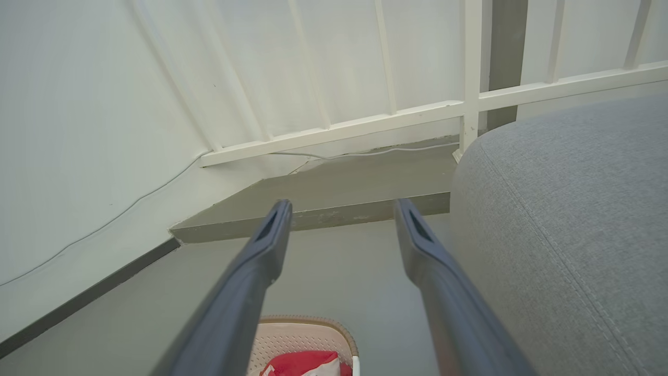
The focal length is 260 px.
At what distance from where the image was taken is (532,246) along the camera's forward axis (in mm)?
224

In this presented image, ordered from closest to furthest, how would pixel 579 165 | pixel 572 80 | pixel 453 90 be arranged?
pixel 579 165 < pixel 572 80 < pixel 453 90

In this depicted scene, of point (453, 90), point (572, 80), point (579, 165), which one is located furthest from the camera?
point (453, 90)

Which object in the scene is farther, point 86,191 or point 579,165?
point 86,191

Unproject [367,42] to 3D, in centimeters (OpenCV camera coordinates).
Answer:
(10.9, -46.8, 80.8)

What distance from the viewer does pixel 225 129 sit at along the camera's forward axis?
872mm

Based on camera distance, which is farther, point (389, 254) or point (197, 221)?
point (197, 221)

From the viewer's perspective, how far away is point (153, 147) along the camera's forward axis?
0.765 meters

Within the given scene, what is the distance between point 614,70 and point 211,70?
42.66 inches

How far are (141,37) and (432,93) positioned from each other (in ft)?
2.923

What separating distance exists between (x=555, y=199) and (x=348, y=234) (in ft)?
1.753

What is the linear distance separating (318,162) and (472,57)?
1.966 ft

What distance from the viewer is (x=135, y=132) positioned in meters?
0.724

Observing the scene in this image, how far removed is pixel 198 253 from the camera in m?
0.839

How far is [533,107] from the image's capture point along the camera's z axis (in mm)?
776

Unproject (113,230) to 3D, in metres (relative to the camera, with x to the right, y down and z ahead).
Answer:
(-0.681, 0.132, 0.765)

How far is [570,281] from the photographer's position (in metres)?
0.184

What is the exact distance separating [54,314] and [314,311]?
0.848 m

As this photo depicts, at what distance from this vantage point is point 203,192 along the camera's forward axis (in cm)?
89.9

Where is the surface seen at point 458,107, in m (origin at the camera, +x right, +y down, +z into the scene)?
(0.327, -0.210, 0.656)

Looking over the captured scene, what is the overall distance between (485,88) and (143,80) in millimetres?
1062

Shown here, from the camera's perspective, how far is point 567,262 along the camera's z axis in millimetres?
192
